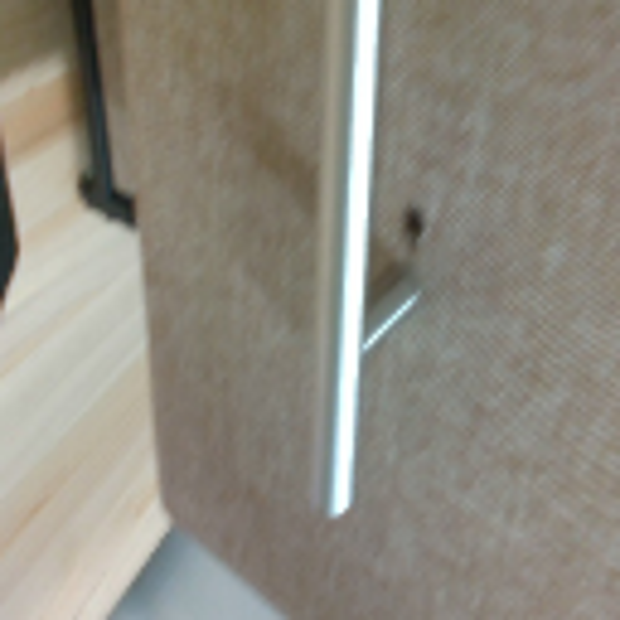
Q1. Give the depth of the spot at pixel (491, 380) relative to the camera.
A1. 141 mm

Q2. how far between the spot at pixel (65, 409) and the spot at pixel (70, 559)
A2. 117 mm

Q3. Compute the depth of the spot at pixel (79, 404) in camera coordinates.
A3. 522 mm

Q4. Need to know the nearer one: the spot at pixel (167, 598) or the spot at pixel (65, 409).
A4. the spot at pixel (65, 409)

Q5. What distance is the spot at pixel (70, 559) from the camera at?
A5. 551 mm

